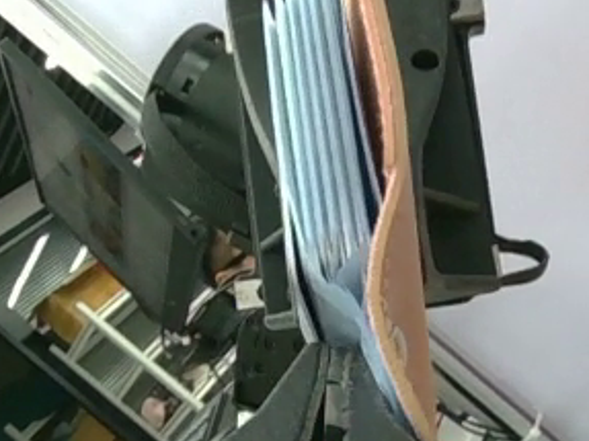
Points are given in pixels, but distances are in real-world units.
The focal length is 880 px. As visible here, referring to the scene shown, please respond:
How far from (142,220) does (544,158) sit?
0.309 m

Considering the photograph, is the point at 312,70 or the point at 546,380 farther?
the point at 546,380

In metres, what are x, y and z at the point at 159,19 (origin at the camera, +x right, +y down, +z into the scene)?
(-0.111, -0.167, 0.755)

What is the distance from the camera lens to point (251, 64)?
250mm

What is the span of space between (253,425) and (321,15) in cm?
10.2

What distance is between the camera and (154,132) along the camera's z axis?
35.7 cm

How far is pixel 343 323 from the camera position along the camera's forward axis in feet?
0.533

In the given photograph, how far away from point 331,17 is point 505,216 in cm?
53.5

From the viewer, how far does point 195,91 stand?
13.35 inches

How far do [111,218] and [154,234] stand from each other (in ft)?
0.282

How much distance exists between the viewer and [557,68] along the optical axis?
61.9 centimetres

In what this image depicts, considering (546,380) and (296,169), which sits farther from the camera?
(546,380)

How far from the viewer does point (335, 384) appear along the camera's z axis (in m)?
0.123

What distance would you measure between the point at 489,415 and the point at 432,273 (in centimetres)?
55.3

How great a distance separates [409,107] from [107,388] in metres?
4.380

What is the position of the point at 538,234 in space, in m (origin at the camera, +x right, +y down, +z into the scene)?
(0.194, 0.011, 0.683)

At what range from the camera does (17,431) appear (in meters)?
4.494

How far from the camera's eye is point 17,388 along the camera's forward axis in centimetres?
461.7

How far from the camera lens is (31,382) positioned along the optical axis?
181.97 inches

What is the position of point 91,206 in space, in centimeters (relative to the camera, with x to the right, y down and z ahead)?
(-17.3, -1.2, 78.4)
